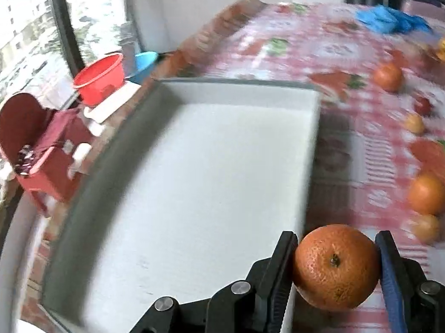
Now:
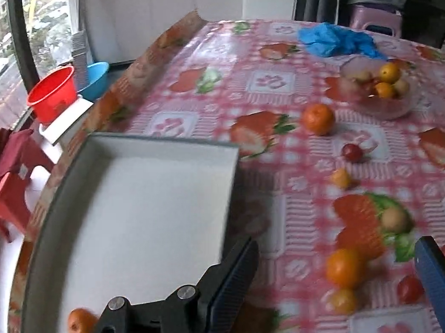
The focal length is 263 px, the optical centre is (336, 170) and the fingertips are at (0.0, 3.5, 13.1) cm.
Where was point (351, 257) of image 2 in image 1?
[436, 184]
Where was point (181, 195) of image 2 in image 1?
[259, 133]
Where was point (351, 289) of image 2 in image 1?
[434, 216]
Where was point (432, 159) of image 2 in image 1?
out of view
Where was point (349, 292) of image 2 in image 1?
[432, 219]
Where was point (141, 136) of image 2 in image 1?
[219, 80]
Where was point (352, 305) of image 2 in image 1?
[432, 234]
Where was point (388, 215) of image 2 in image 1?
out of view
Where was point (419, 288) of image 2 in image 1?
out of view
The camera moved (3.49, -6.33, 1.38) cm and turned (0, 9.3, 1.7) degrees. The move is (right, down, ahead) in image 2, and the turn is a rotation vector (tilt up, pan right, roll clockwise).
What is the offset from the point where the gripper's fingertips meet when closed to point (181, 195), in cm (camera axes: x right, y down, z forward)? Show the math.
Match in image 1: (259, 133)
Lens distortion: too large to triangulate
Depth ~ 23.7 cm
Right of the camera ~ -16.0 cm
Down from the camera ~ 2.6 cm
Offset = (right, down, depth) - fingertips = (-16.0, 2.6, 23.7) - (0.0, 3.5, 13.1) = (-16.0, -0.9, 10.6) cm
Between the fingers? no
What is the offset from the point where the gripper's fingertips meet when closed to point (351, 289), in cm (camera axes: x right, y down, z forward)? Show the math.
Match in image 1: (434, 216)
Lens distortion: too large to triangulate
Depth ~ 20.2 cm
Right of the camera ~ 1.2 cm
Down from the camera ~ 9.8 cm
Offset = (right, down, depth) - fingertips = (1.2, 9.8, 20.2) - (0.0, 3.5, 13.1) = (1.2, 6.3, 7.1) cm
Between the fingers? no
